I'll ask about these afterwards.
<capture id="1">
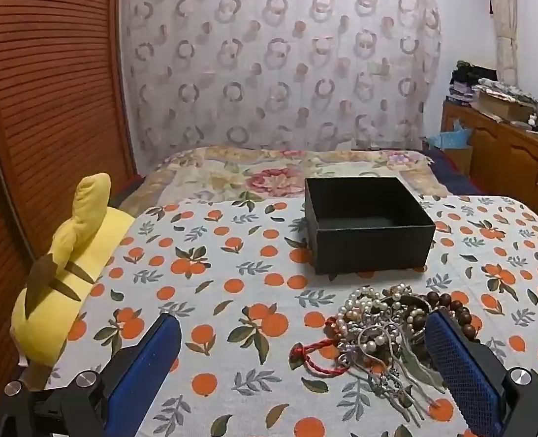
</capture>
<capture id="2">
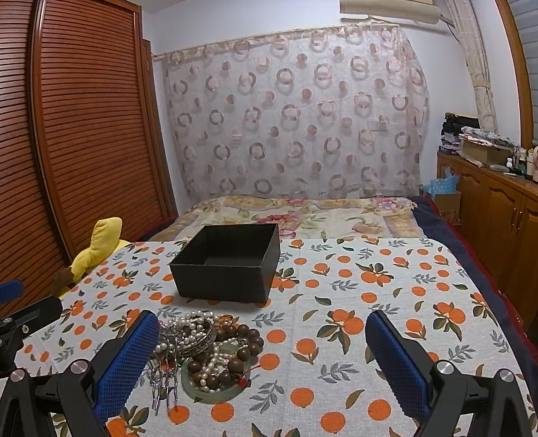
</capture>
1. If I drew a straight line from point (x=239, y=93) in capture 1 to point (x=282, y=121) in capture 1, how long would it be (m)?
0.38 m
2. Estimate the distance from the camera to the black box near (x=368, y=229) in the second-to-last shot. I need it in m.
0.28 m
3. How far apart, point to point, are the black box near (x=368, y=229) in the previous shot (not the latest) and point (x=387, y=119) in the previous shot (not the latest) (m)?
2.08 m
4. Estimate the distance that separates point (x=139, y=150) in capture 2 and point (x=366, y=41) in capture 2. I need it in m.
1.93 m
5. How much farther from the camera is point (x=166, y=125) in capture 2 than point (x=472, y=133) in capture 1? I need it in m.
0.51 m
